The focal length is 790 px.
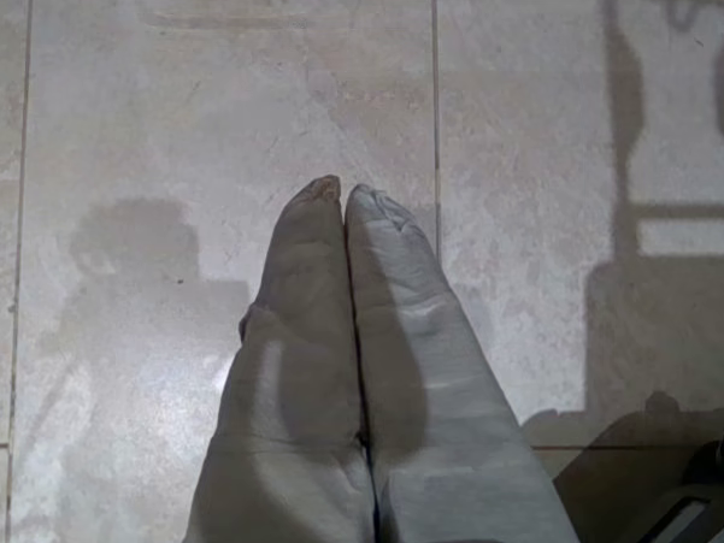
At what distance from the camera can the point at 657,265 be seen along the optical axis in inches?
26.20

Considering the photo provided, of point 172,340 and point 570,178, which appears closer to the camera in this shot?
point 172,340

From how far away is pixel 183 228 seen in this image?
625mm

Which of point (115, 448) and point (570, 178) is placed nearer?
point (115, 448)

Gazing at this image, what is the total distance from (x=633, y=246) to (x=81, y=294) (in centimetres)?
44.2

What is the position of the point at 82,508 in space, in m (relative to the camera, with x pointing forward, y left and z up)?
(0.600, 0.218, -0.185)

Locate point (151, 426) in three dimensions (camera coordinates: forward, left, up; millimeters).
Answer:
(610, 166, -121)

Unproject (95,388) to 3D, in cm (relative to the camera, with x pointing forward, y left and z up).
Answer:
(60.8, 21.0, -9.2)

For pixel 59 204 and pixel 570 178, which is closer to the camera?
pixel 59 204

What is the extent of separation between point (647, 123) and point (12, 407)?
1.830 feet

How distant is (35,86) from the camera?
2.033 ft

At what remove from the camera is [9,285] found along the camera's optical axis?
1.984 ft

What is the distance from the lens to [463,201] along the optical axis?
654 millimetres

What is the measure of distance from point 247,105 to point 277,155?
48mm

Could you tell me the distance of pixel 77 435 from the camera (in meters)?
0.603

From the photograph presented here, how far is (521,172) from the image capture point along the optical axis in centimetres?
66.0

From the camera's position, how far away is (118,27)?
63.2 centimetres

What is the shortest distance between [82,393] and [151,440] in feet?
0.215

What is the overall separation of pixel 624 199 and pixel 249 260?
305 mm

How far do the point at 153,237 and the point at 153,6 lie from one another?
0.192 m

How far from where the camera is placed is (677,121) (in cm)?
67.8
